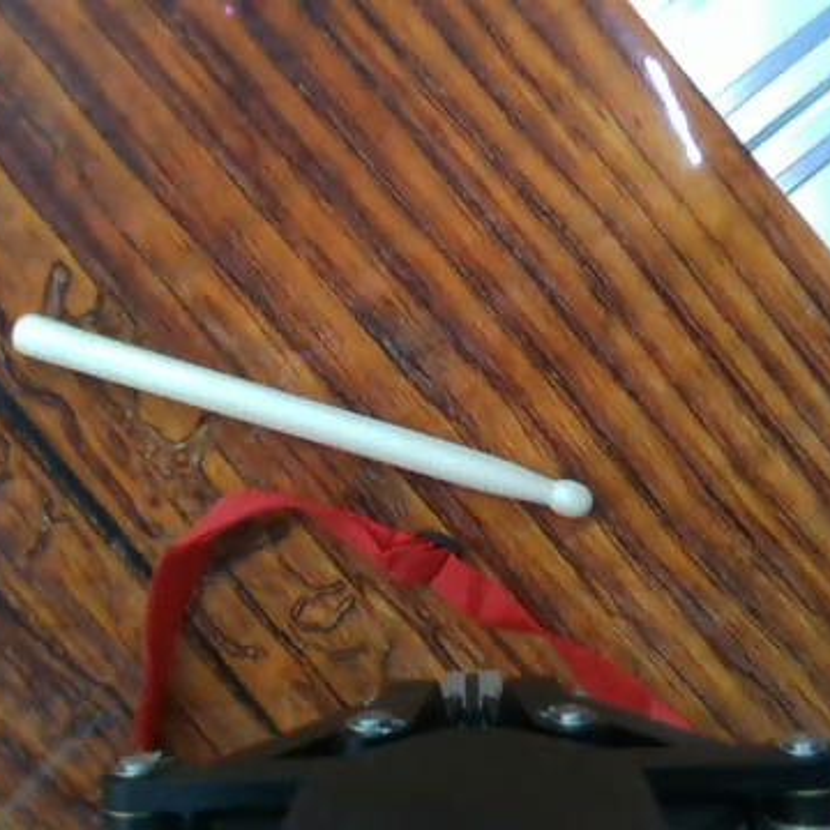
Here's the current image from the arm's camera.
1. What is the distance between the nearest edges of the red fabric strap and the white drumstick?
2.1 cm.
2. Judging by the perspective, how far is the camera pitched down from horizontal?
82 deg.
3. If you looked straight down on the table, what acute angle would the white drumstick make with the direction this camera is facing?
68 deg.
